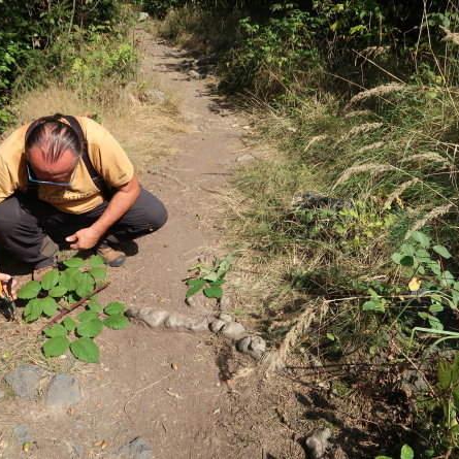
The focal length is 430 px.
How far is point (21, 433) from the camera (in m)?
1.973
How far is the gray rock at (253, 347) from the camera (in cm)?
243.9
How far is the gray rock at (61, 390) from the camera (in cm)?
218.9
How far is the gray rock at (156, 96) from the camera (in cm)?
568.4
